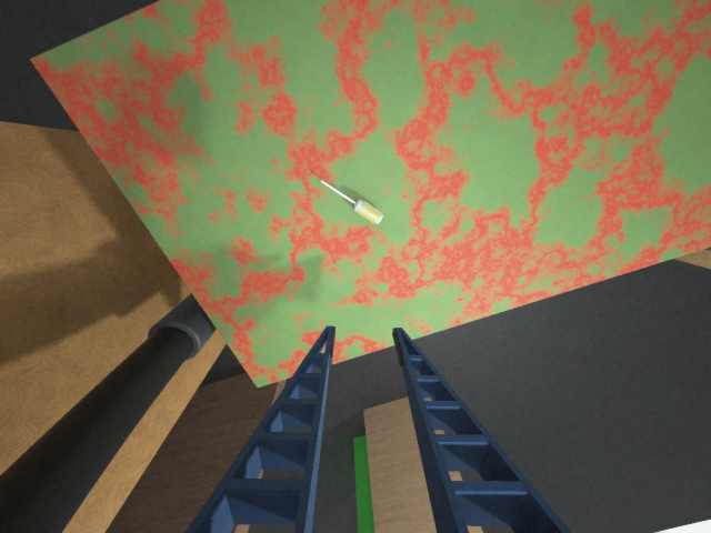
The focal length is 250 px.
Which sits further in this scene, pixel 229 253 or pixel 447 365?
pixel 447 365

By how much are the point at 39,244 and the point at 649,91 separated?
969 mm

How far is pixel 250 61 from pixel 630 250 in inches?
27.12

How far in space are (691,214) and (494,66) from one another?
0.447 metres

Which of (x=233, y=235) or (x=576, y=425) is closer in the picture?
(x=233, y=235)

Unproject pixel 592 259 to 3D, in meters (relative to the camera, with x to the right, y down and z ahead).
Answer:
(0.434, -0.013, 0.450)

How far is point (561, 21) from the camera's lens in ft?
1.040

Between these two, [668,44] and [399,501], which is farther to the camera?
[399,501]

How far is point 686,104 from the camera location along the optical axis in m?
0.362

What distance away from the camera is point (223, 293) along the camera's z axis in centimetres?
43.5

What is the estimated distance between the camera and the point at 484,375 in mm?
1643

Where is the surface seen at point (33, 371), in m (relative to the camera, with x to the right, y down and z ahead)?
(-0.462, 0.151, 0.354)

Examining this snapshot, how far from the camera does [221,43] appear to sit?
1.005 feet

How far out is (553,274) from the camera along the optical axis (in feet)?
1.503

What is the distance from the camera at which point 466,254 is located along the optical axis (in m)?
0.433

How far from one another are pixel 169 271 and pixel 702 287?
269.0cm

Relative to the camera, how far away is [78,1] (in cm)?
85.8
